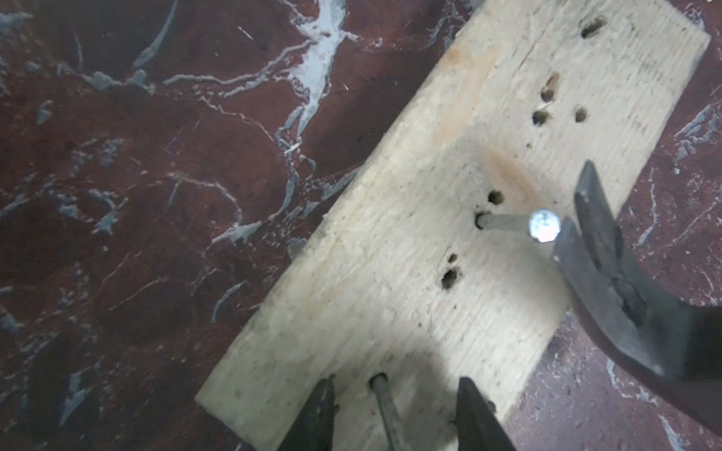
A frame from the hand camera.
The estimated depth of the spot at pixel (625, 347) from the camera is 0.077 m.
Of the spot at pixel (140, 354) and the spot at pixel (310, 419), the one in front from the camera's view is the spot at pixel (310, 419).
The vector from the spot at pixel (140, 354) to the spot at pixel (553, 422) has a length of 0.167 m.
